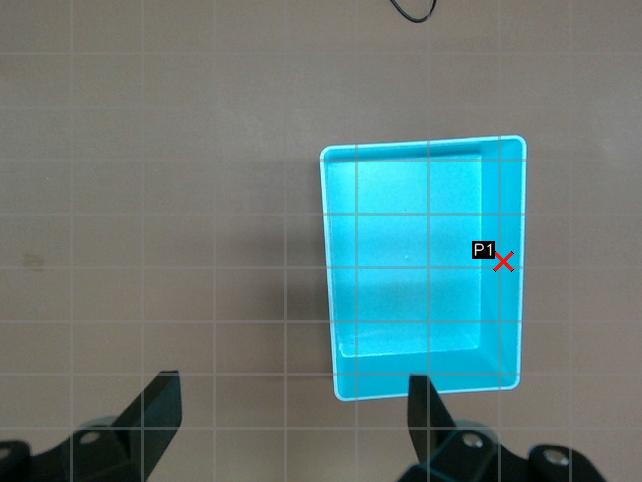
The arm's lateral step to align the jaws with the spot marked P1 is 252 mm to the right.
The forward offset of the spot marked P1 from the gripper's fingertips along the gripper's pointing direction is 347 mm.
